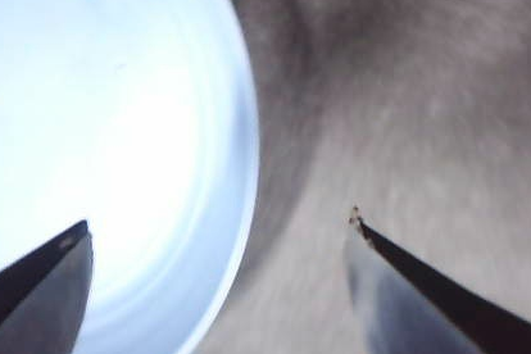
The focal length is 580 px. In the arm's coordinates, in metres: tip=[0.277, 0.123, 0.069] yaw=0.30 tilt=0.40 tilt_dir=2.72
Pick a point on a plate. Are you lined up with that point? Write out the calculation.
Plate: pixel (25, 62)
Where the gripper would land: (280, 197)
Error right in the picture ≈ -0.091 m
Error up in the picture ≈ 0.041 m
Picture right, in the arm's axes = (cos(yaw), sin(yaw)) = (cos(0.30), sin(0.30)) = (0.955, 0.296)
Picture up, in the arm's axes = (-sin(yaw), cos(yaw)) = (-0.296, 0.955)
Move = error right * picture right + error up * picture up = -0.091 * (0.955, 0.296) + 0.041 * (-0.296, 0.955) = (-0.099, 0.012) m
Goal = tip + move = (0.277, 0.123) + (-0.099, 0.012) = (0.178, 0.135) m
Distance to move = sqrt((-0.099)^2 + 0.012^2) = 0.100 m
Lined up (within 0.02 m)? 0.100 >= 0.02, so no
